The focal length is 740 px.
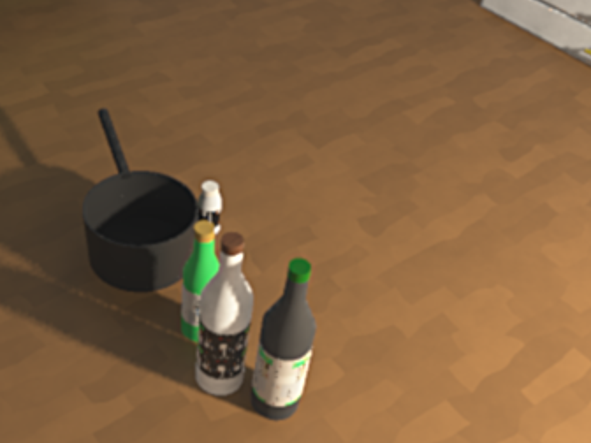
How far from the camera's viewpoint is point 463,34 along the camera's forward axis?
2127mm

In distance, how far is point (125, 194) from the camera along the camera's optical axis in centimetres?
136.5

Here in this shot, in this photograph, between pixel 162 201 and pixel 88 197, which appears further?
pixel 162 201

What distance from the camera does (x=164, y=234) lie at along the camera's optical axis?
1387 millimetres

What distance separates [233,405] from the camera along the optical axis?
1.13 metres

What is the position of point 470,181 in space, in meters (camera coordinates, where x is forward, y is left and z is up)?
(1.631, -0.371, 0.083)

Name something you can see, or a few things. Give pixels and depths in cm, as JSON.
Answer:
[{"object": "pot", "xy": [138, 222], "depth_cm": 140.2}, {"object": "bottle", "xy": [284, 347], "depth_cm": 100.5}]

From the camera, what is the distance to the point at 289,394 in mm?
1084

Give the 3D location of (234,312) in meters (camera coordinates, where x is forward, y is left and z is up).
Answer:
(1.021, 0.084, -0.125)

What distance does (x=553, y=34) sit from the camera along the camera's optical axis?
2.11 m

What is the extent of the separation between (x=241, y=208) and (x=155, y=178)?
0.20 meters

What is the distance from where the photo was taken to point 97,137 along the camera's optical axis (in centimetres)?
158.7

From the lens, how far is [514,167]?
168.8 cm

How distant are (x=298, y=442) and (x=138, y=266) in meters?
0.39

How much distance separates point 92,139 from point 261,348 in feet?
2.47

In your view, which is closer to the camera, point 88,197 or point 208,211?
point 88,197

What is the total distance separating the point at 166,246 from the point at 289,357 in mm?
323
